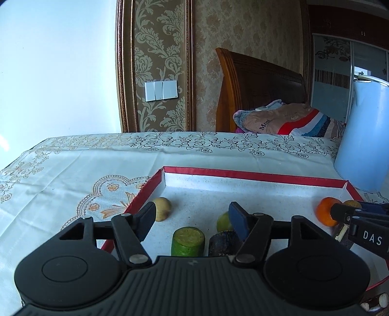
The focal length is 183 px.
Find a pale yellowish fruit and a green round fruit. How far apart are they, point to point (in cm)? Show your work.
Pale yellowish fruit: at (162, 208), depth ≈ 21.3 cm
Green round fruit: at (224, 221), depth ≈ 18.2 cm
Gap in the image plane ≈ 6.9 cm
Depth gap = 21.3 − 18.2 = 3.1 cm
Distance = √(gap in the image plane² + depth gap²) = √(6.9² + 3.1²) = 7.6 cm
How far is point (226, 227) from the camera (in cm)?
17.8
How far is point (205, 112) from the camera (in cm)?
109.9
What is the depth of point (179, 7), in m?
0.668
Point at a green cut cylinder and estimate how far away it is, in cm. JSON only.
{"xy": [187, 242], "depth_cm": 15.4}
